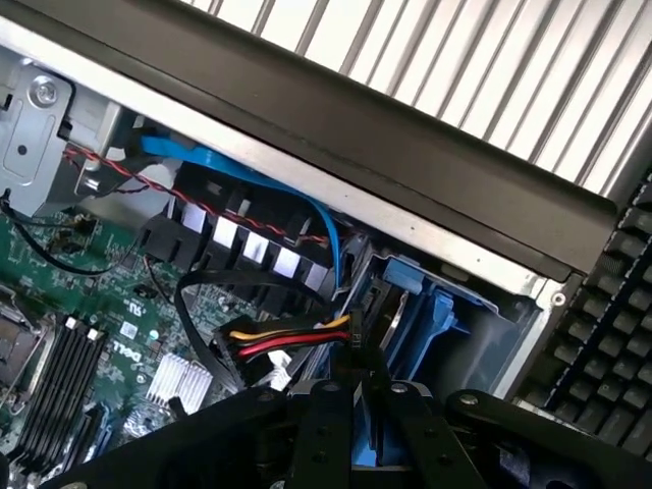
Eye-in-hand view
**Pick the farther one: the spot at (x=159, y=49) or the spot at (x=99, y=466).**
the spot at (x=159, y=49)

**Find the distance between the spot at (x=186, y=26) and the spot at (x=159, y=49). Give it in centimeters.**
about 1.4 centimetres

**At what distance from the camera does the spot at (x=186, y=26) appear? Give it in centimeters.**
about 15.5 centimetres

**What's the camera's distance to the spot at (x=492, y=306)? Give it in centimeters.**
about 16.9 centimetres

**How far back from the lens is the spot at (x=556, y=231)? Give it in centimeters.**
about 14.8 centimetres

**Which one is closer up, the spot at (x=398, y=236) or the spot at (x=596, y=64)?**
the spot at (x=398, y=236)

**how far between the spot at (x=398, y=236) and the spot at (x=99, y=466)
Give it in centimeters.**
about 11.7 centimetres

